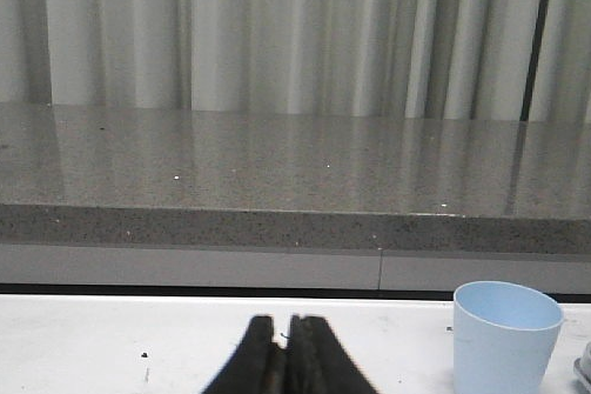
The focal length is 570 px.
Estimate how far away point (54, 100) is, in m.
1.121
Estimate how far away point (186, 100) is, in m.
1.184
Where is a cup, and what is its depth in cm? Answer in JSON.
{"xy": [503, 374], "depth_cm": 40.5}
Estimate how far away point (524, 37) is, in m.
1.132
